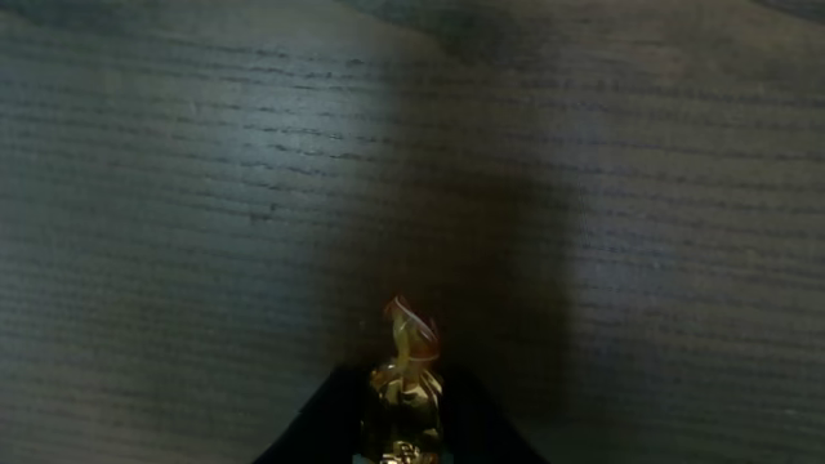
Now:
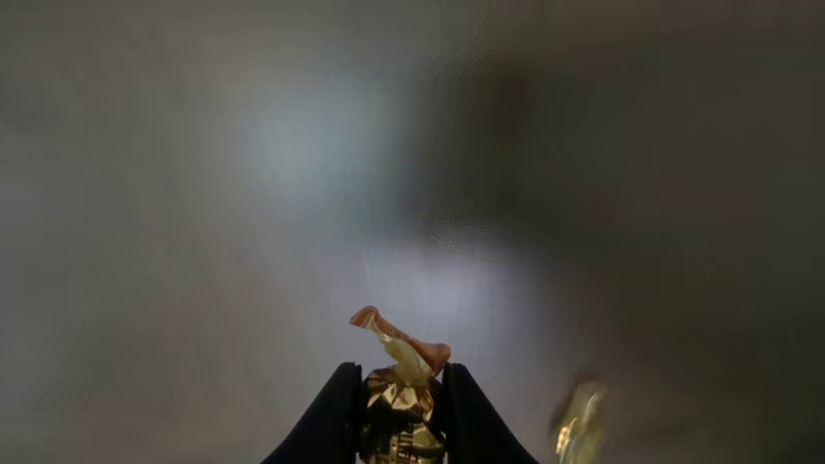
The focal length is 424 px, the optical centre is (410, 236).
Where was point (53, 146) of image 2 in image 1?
[552, 99]
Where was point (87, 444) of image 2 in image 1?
out of view
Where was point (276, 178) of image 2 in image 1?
out of view
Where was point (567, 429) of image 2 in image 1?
out of view
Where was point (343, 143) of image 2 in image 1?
out of view
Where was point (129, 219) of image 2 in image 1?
[663, 299]
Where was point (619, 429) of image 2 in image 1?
out of view
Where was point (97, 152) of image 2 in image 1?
[657, 136]
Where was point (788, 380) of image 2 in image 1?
out of view
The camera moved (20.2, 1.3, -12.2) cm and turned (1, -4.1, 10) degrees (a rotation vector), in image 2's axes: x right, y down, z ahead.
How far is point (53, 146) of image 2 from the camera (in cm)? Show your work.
Same point in image 1: (552, 99)
Lens distortion: small
Corrected for the turn = (552, 99) rotated by (-1, 4.1, -10) degrees = (559, 78)
Disparity in x = 559 - 53 = 506 px
Pixels from centre = 559 - 410 = 149 px
Depth = (focal length · move right - pixels from centre · move ahead) / disparity = (424 · 20.2 - 149 · (-12.2)) / 506 = (8564.8 - (-1817.8)) / 506 = 10382.6 / 506 = 20.5 cm
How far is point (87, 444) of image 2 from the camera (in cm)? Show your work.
Same point in image 1: out of view, so can't triangulate
Depth ≈ 24.0 cm
